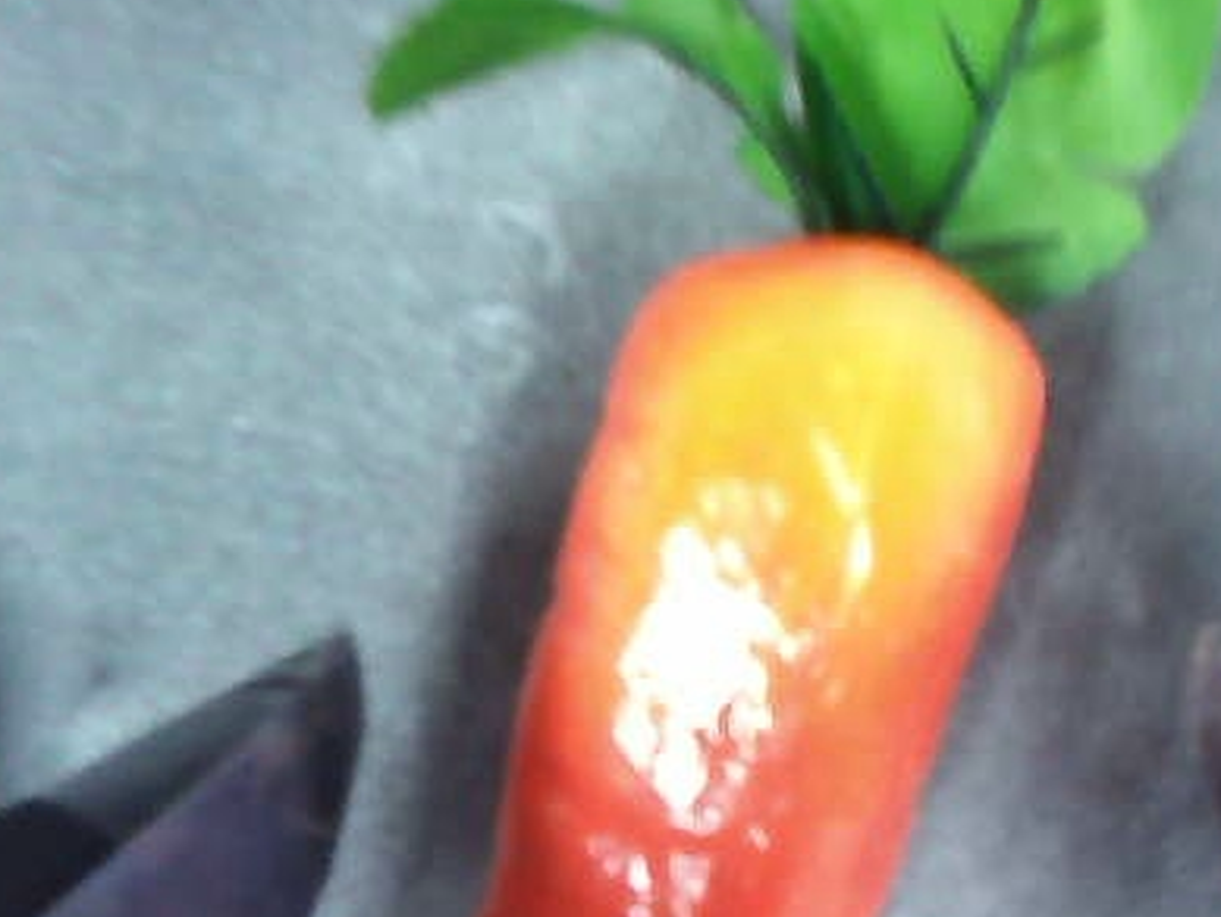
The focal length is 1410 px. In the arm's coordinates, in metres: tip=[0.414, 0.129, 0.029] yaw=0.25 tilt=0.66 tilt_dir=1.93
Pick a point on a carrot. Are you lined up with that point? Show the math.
Carrot: pixel (761, 689)
Where the gripper would land if it went straight down: (783, 670)
Error right in the picture: about 0.000 m
Error up in the picture: about -0.003 m
Picture right, in the arm's axes = (cos(yaw), sin(yaw)) = (cos(0.25), sin(0.25)) = (0.969, 0.247)
Picture up, in the arm's axes = (-sin(yaw), cos(yaw)) = (-0.247, 0.969)
Move = error right * picture right + error up * picture up = 0.000 * (0.969, 0.247) + (-0.003) * (-0.247, 0.969) = (0.001, -0.003) m
Goal = tip + move = (0.414, 0.129) + (0.001, -0.003) = (0.415, 0.126) m
Length of the move = sqrt(0.001^2 + (-0.003)^2) = 0.003 m
Lined up (within 0.02 m)? 0.003 < 0.02, so yes
